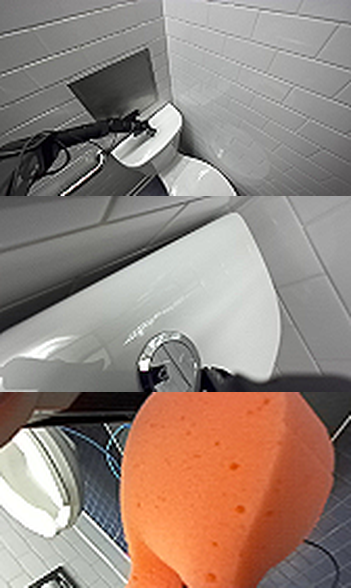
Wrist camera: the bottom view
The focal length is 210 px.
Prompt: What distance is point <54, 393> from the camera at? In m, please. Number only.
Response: 0.127

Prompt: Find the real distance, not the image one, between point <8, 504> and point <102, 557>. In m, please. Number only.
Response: 0.548

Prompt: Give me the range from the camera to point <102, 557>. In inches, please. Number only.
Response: 46.3

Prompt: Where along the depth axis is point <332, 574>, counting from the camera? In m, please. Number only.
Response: 0.706

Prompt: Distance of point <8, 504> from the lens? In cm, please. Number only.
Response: 82.8

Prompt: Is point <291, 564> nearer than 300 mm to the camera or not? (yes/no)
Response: No

